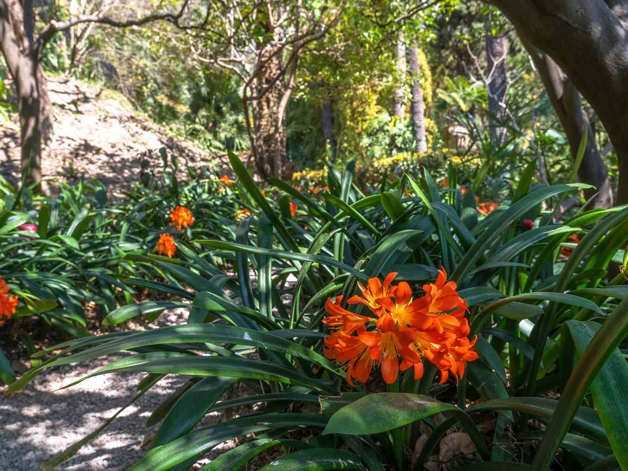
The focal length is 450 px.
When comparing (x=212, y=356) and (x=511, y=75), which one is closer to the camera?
(x=212, y=356)

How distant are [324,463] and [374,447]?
212 mm

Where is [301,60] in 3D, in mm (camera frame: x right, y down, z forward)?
(-207, -2985, 7702)

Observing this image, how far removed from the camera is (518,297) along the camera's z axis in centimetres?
73

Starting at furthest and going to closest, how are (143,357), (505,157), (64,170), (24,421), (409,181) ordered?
(64,170) → (505,157) → (24,421) → (409,181) → (143,357)

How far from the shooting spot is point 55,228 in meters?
2.80

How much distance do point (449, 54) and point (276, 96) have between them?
9.68m

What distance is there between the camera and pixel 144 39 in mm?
13436

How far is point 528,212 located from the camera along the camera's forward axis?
1.52 meters

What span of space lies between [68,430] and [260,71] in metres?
5.13

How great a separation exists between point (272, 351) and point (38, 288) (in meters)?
1.79

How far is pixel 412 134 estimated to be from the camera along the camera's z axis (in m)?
9.85

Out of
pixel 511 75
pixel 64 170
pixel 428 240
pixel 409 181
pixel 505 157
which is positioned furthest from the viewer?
pixel 511 75

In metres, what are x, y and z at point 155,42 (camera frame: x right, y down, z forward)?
(-3.57, -4.34, 10.29)

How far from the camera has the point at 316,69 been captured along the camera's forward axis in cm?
794

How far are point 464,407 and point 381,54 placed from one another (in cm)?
712

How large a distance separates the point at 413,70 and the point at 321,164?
3758 mm

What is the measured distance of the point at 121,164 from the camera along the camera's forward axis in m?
8.41

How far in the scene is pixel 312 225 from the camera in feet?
7.39

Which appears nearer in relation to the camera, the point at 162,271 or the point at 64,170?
the point at 162,271

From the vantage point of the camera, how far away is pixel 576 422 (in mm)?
693

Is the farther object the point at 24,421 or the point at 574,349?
the point at 24,421

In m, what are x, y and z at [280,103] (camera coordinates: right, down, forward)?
(-0.49, -1.93, 6.62)
